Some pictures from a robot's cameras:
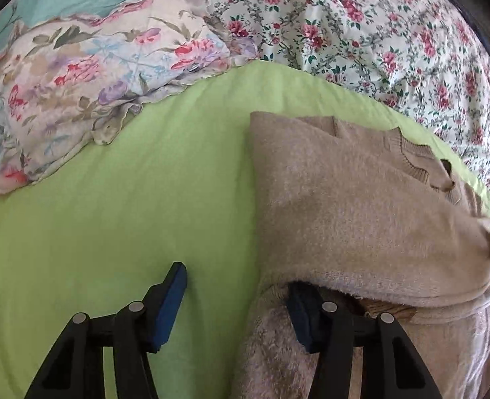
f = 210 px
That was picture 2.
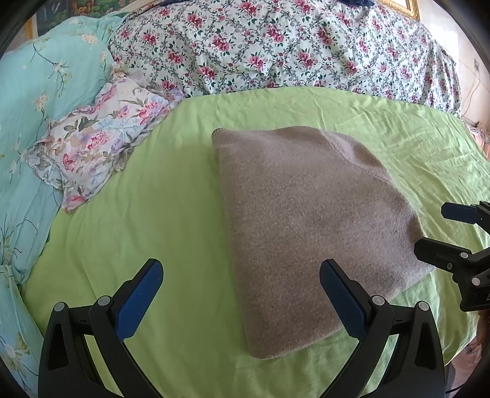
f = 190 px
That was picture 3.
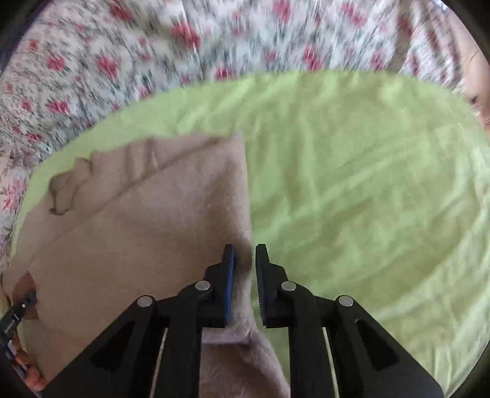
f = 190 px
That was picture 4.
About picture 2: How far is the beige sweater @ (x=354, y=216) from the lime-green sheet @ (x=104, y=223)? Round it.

About 0.18 metres.

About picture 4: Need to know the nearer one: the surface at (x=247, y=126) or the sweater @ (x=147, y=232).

It looks like the sweater @ (x=147, y=232) is nearer.

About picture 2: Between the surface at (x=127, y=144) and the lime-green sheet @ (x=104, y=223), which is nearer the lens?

The lime-green sheet @ (x=104, y=223) is closer.

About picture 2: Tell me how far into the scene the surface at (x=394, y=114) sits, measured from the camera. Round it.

0.29 metres, roughly.

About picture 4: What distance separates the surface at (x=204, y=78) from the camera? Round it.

The depth is 0.26 metres.

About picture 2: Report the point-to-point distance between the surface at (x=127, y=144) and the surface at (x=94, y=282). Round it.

About 0.15 metres, straight-line.

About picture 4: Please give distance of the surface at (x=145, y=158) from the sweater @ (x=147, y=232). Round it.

I'd say 0.09 metres.

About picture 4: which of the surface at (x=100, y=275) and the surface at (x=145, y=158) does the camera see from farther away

Probably the surface at (x=145, y=158).

